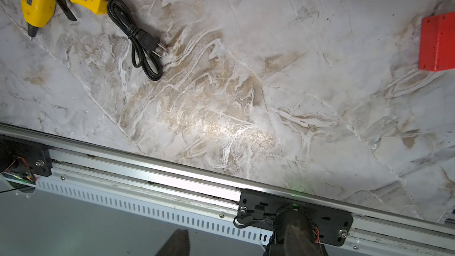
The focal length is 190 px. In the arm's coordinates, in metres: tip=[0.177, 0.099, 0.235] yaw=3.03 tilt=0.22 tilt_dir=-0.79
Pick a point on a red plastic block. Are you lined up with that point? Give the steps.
Red plastic block: at (445, 29)
Spot straight below the gripper: (264, 114)
Gap right in the picture ≈ 0.196 m
Gap up in the picture ≈ 0.110 m
Picture right, in the arm's axes = (cos(yaw), sin(yaw)) = (cos(3.03), sin(3.03)) = (-0.994, 0.111)
Picture up, in the arm's axes = (-sin(yaw), cos(yaw)) = (-0.111, -0.994)
Move = gap right × picture right + gap up × picture up = 0.196 × (-0.994, 0.111) + 0.110 × (-0.111, -0.994) = (-0.207, -0.088) m
New position = tip + move = (0.177, 0.099) + (-0.207, -0.088) = (-0.030, 0.011) m
Distance to move = √((-0.207)² + (-0.088)²) = 0.225 m
Lined up (within 0.02 m)? 0.225 ≥ 0.02, so no
